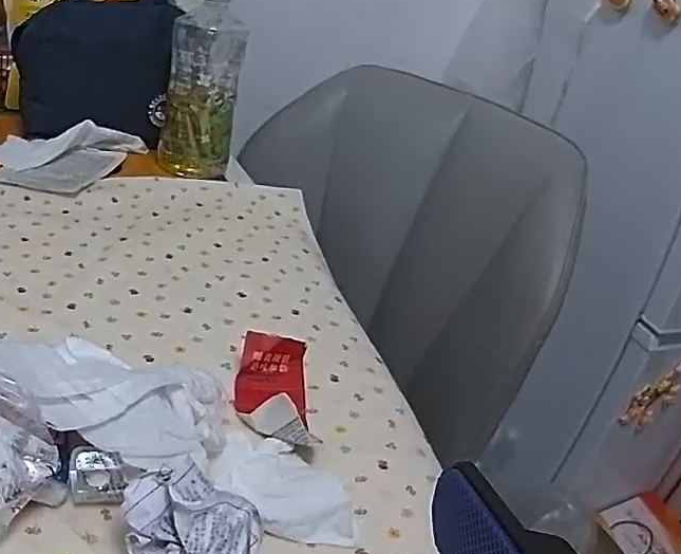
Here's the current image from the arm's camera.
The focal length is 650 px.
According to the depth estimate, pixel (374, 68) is 894 mm from the camera.
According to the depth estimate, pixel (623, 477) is 1339 mm from the camera.
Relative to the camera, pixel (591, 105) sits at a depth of 1197 mm.
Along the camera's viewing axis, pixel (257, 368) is 430 mm out.
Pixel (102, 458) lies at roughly 291 mm from the camera.
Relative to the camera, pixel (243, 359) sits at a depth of 426 mm.
